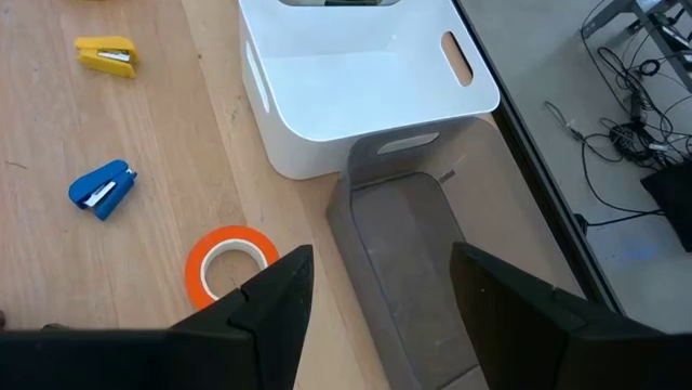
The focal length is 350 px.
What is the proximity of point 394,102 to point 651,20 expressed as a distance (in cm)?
290.9

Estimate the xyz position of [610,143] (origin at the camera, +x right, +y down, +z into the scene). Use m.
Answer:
(1.509, -0.307, 1.983)

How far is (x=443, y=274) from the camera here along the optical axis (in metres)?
0.310

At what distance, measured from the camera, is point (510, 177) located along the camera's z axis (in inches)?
10.92

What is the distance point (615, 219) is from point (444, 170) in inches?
75.71

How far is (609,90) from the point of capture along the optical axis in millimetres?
2194

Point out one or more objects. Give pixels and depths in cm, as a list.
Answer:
- brown bin (411, 249): 30.8 cm
- white bin (357, 75): 35.5 cm

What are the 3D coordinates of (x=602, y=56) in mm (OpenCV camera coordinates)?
(1712, -938, 2315)

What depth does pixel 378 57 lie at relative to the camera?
37.1 cm

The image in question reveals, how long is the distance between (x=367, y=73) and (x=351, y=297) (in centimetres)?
22.4

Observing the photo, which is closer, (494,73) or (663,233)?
(494,73)

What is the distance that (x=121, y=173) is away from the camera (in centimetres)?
23.6

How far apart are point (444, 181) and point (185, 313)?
0.814 ft

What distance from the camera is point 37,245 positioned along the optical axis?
0.219 meters

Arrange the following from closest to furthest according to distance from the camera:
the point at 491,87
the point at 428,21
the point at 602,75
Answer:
the point at 491,87
the point at 428,21
the point at 602,75

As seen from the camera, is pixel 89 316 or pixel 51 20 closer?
pixel 89 316

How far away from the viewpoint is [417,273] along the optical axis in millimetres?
302

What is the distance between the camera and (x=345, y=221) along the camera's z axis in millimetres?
254
